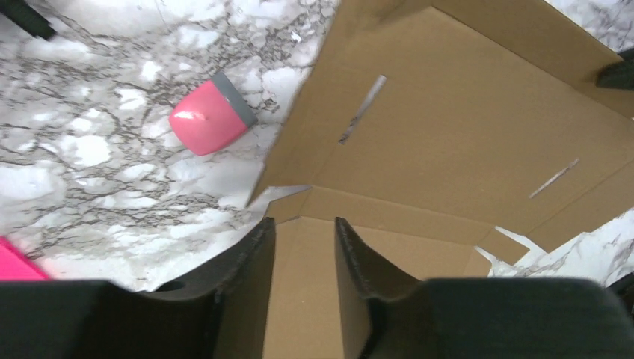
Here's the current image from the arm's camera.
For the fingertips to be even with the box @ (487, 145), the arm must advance 3.2 inches.
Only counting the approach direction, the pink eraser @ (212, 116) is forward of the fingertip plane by 3.9 inches.
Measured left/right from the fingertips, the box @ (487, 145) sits 4.9 inches right.
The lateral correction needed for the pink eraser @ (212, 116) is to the left.
